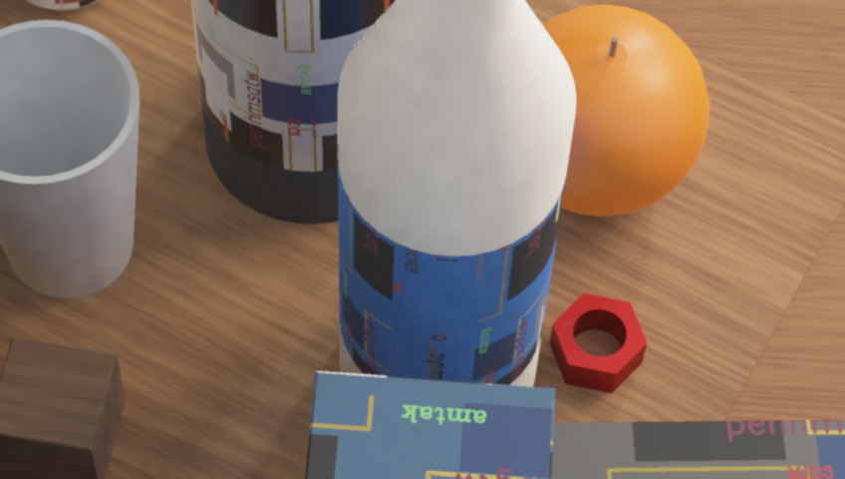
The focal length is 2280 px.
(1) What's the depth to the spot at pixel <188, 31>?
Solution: Roughly 0.962 m
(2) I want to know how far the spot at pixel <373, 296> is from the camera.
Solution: Roughly 0.780 m
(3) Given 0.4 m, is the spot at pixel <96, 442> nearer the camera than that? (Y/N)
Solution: N
